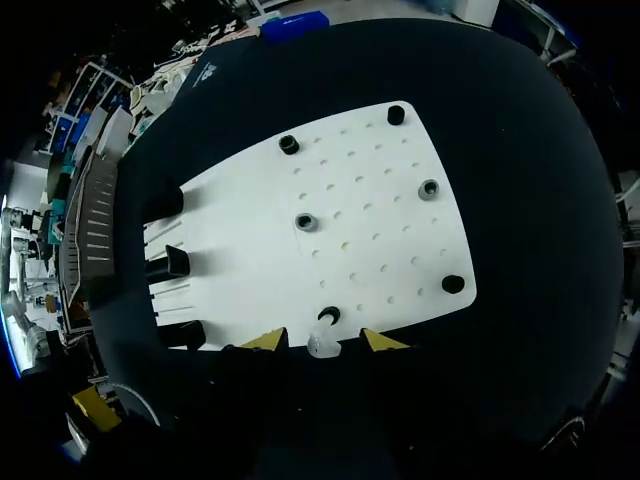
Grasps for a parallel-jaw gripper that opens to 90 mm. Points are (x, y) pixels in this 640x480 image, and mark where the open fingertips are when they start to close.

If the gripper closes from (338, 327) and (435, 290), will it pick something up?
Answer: No

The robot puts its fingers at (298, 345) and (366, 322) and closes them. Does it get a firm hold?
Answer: Yes

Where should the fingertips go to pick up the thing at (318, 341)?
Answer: [[300, 332], [357, 319]]

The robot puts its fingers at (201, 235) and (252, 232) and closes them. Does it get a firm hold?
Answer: No

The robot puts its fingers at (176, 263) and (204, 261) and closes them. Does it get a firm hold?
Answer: Yes

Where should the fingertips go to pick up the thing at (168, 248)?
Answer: [[189, 228], [192, 295]]

